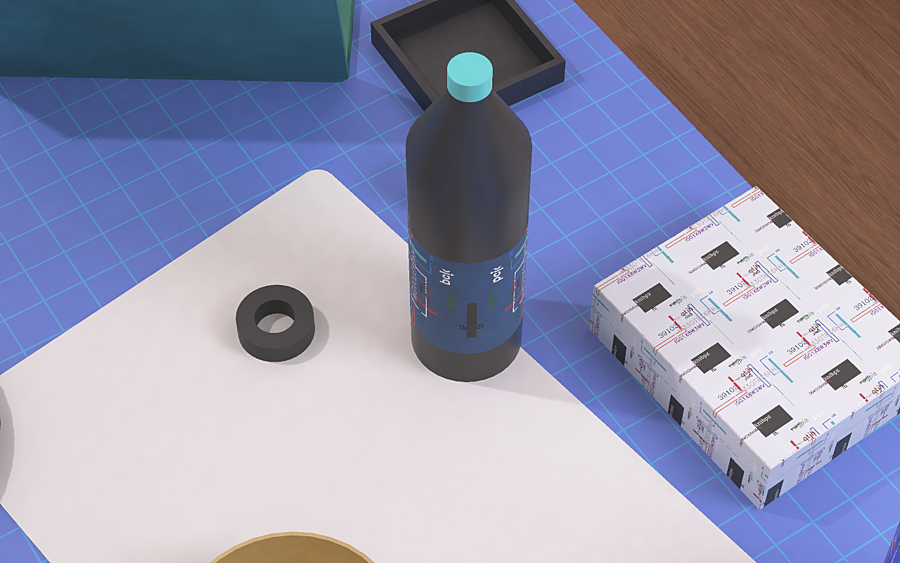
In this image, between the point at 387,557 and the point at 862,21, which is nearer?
the point at 387,557

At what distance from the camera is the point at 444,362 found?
145.8cm

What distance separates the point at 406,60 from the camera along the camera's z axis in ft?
5.374

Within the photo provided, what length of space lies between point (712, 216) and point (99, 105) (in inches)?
21.38

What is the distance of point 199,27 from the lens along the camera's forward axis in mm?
1552

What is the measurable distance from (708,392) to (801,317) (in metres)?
0.102

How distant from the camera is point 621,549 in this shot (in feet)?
4.553

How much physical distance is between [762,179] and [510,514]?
1.149 meters

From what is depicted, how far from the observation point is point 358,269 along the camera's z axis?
5.045ft

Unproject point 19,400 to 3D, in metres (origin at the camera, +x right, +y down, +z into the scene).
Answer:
(-0.333, 0.092, 1.464)

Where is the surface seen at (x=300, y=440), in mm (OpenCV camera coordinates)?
(-114, 121, 1443)

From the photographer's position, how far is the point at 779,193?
7.996 ft

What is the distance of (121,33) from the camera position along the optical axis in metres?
1.568

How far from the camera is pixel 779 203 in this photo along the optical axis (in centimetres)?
242.8

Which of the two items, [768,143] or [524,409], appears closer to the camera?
[524,409]

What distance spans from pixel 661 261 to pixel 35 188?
1.740 feet

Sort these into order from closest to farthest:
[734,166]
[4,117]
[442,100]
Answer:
1. [442,100]
2. [4,117]
3. [734,166]
